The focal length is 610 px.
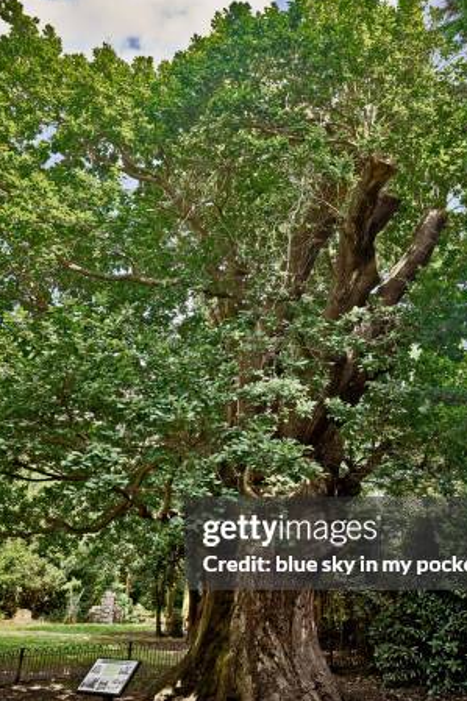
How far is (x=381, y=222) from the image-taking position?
10842 millimetres

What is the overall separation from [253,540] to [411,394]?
3.51m

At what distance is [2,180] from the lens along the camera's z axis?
35.1ft

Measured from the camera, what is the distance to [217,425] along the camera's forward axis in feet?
25.6

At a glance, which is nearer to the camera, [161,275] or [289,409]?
[289,409]

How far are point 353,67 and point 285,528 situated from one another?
7864mm

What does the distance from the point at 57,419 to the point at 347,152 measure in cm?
720

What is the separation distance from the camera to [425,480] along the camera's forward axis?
10.2 meters

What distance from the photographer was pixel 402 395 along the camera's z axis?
31.2ft

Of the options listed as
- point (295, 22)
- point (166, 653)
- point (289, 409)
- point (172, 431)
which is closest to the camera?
point (172, 431)

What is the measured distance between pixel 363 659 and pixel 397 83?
11980mm

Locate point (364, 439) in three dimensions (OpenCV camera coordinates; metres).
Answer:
(2.27, 1.54, 10.49)

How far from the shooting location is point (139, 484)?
802 cm

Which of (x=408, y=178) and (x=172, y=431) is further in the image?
(x=408, y=178)

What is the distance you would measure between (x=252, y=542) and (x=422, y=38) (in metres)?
9.37

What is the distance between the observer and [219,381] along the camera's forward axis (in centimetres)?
788

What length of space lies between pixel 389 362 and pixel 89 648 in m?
15.4

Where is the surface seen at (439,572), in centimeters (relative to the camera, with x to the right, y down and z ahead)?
(384, 413, 1110)

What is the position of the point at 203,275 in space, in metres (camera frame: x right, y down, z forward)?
(-0.52, -1.32, 11.02)

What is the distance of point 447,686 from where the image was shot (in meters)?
10.9

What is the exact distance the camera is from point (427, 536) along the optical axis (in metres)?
11.4

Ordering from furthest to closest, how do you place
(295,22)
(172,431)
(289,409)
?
(295,22), (289,409), (172,431)

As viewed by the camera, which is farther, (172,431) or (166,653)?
(166,653)
